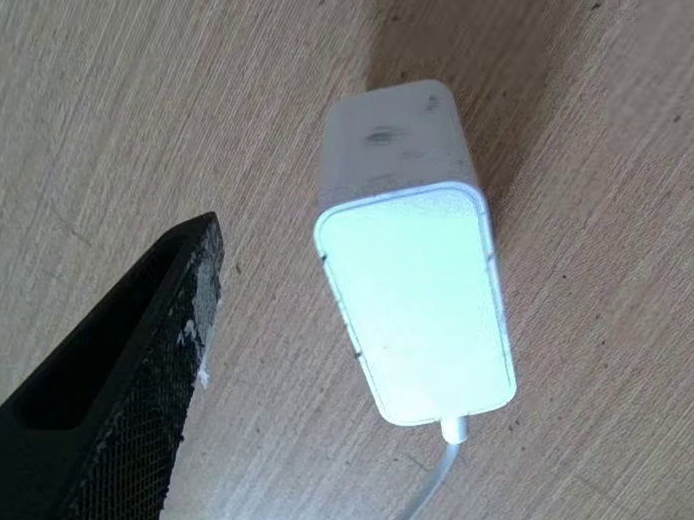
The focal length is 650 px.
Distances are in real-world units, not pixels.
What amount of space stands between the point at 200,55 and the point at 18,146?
0.184 ft

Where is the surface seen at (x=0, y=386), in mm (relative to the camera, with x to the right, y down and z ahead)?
(-106, 39, 212)

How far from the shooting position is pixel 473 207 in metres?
0.10

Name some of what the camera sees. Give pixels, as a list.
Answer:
- white adapter (415, 297)

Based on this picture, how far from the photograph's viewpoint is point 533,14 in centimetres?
14.4

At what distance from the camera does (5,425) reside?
0.254 feet

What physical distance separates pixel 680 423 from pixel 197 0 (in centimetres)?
17.1

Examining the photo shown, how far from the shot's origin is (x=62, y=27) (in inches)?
6.42

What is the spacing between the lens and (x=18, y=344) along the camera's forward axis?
0.21 meters

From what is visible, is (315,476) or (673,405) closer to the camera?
(673,405)

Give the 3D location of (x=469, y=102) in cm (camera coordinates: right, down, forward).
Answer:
(2.9, -3.7, 15.4)

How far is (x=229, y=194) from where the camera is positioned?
172 millimetres

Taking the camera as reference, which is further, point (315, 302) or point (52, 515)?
point (315, 302)

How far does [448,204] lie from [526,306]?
77 millimetres

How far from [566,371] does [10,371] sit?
0.17 metres

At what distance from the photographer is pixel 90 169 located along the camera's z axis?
0.18 meters

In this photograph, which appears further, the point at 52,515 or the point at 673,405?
the point at 673,405

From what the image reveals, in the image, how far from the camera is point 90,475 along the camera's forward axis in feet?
0.24
